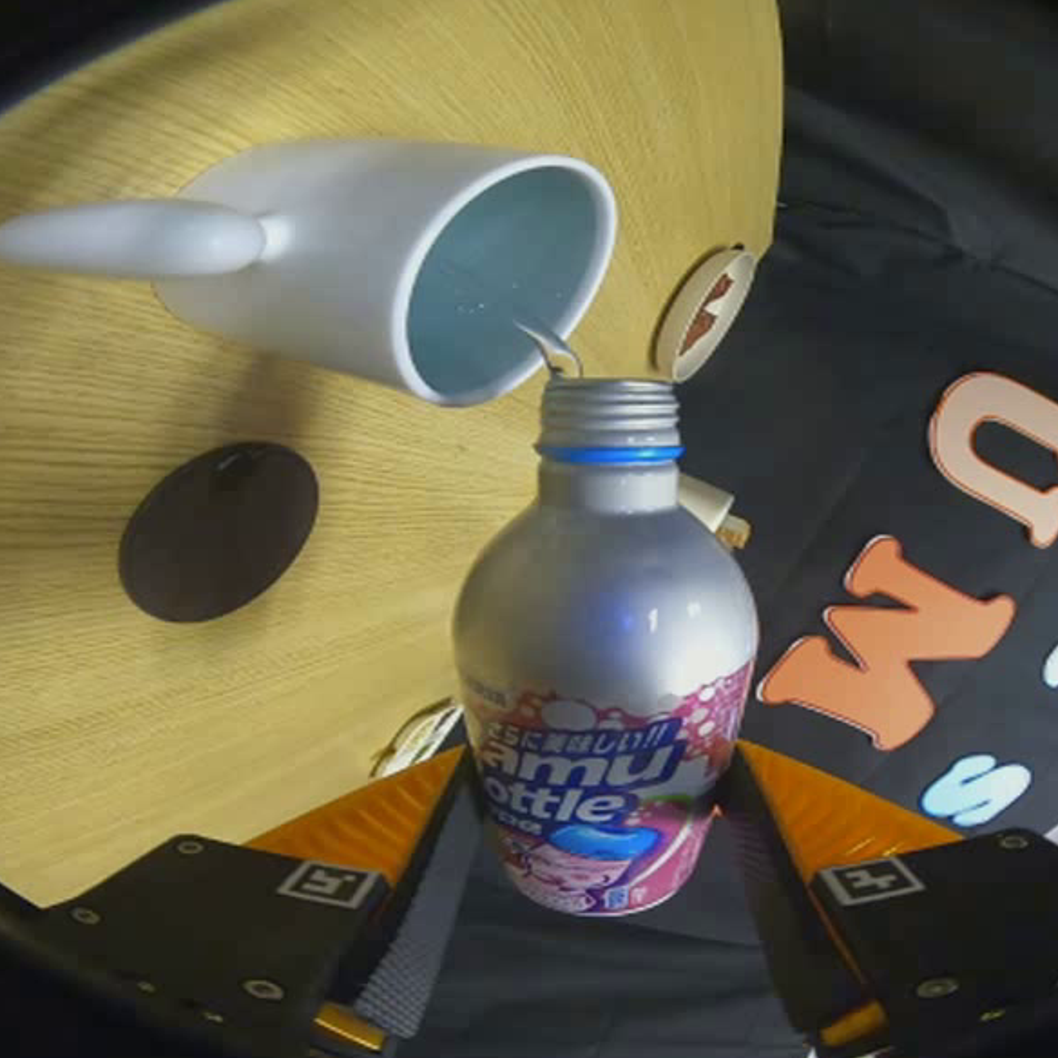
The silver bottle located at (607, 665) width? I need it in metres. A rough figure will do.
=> around 0.06 m
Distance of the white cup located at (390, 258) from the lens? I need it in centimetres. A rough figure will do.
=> around 8 cm
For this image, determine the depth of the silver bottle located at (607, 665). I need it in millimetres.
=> around 99 mm
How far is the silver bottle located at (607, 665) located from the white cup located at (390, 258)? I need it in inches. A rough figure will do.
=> around 3 in
